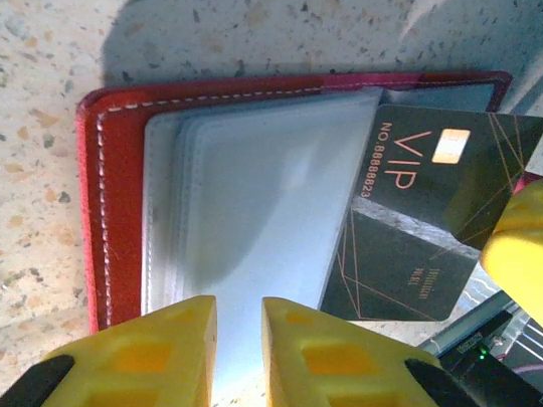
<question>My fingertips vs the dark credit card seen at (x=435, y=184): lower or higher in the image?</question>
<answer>The fingertips are lower in the image.</answer>
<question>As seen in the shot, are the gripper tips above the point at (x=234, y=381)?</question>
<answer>Yes.</answer>
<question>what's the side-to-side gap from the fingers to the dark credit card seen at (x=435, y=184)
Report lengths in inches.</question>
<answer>Around 2.4 inches right.</answer>
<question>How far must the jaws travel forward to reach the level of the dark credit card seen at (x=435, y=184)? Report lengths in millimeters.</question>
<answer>Around 42 millimeters to go.</answer>
